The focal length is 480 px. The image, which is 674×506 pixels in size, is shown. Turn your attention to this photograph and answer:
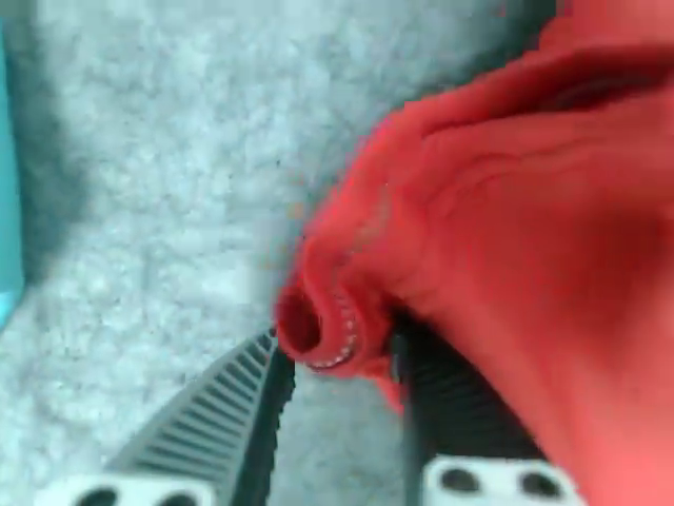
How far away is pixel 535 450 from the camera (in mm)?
84

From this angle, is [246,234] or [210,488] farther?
[246,234]

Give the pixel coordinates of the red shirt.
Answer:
[495,211]

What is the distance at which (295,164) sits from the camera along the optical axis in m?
0.12

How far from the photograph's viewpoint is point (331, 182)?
0.12m

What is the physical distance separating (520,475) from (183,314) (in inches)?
3.65

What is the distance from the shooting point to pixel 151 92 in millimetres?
112

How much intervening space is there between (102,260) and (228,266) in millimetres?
32

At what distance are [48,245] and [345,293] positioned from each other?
0.08 meters

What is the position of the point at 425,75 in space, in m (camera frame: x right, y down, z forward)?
(0.024, -0.042, 0.116)

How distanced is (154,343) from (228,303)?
2.4cm

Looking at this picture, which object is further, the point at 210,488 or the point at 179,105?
the point at 179,105

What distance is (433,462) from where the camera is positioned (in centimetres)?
7.9

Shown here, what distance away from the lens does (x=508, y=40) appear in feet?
0.37

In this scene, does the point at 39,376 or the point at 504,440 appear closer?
the point at 504,440

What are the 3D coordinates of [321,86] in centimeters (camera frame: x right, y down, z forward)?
(-0.1, -3.9, 11.5)

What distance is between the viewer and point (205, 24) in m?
0.11

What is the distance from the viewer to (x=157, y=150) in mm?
118
